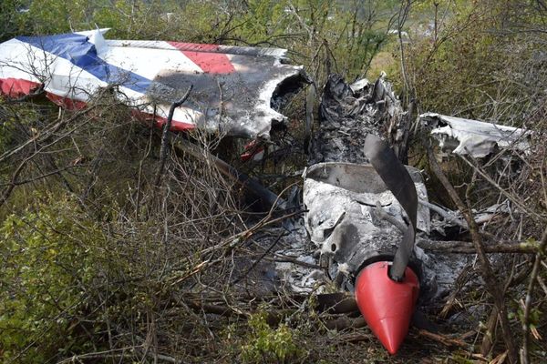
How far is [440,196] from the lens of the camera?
733 centimetres

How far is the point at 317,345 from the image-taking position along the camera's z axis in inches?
161

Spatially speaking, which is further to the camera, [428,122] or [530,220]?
[428,122]

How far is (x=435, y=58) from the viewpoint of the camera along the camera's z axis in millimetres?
9727

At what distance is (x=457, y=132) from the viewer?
618 centimetres

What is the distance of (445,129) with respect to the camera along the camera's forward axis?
6.29 m

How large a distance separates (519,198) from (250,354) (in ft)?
6.81

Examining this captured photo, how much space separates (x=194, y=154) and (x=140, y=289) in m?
2.22

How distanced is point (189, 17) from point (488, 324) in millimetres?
8648

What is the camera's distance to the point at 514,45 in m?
8.91

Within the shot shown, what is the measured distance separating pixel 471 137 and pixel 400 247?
2514 millimetres

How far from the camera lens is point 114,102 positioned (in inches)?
246

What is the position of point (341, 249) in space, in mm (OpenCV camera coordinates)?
(560, 560, 4676)

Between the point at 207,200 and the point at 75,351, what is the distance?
2018 millimetres

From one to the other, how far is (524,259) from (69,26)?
28.7 feet

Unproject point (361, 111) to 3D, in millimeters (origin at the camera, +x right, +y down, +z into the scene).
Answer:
(1140, -915, 7352)

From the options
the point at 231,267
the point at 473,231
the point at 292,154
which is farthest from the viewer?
the point at 292,154

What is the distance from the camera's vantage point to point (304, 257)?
5387 mm

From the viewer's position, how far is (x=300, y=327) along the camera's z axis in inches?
161

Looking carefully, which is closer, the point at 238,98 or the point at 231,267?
the point at 231,267

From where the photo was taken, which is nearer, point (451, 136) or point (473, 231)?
point (473, 231)

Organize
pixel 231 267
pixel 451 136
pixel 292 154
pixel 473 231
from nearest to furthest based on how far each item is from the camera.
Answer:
pixel 473 231, pixel 231 267, pixel 451 136, pixel 292 154

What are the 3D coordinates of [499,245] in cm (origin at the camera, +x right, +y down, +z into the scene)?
(130, 36, 327)
